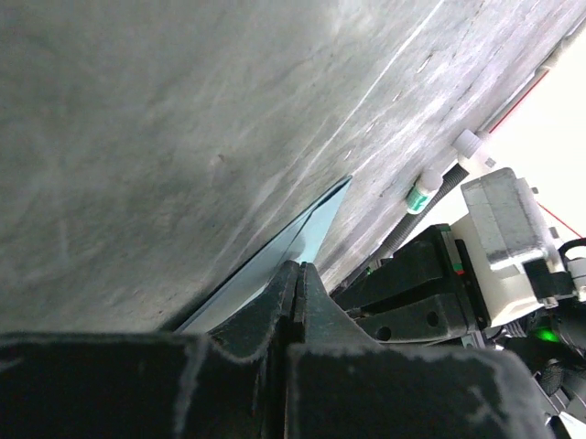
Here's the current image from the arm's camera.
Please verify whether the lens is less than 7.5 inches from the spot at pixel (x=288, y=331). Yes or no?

Yes.

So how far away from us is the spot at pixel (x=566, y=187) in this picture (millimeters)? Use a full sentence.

Looking through the camera, the spot at pixel (x=566, y=187) is about 710 millimeters away.

